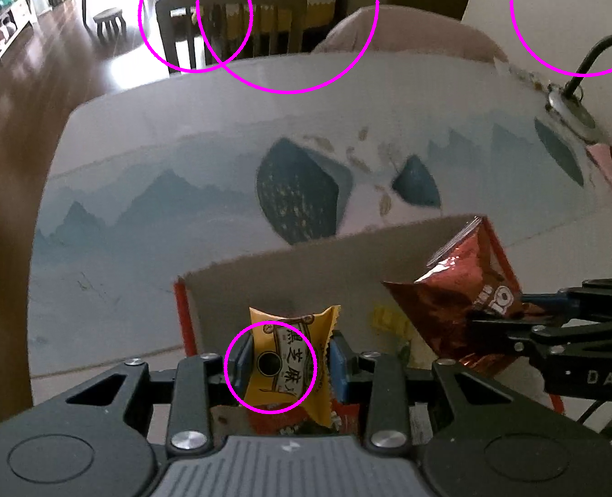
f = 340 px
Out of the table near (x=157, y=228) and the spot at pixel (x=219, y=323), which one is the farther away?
the table near (x=157, y=228)
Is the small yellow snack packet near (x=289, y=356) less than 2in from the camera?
no
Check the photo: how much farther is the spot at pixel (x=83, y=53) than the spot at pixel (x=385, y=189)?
57.4in
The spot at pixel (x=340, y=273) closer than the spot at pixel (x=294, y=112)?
yes
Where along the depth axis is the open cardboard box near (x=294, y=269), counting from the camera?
11.0in
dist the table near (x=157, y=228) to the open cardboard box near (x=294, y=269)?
7.5in
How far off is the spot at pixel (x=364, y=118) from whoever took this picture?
19.6in
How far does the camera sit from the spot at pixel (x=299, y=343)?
5.6in
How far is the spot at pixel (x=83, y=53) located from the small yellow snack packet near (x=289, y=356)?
113.8in
